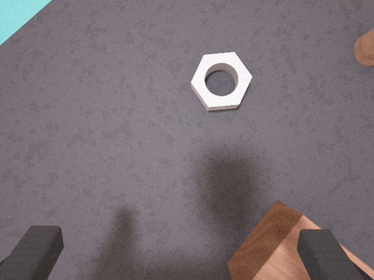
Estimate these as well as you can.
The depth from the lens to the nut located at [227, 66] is 0.199 m.
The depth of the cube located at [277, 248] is 0.155 m.
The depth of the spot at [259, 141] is 0.209 m.
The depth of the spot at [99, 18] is 0.215 m.
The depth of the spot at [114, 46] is 0.214 m.
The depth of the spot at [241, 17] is 0.213 m.
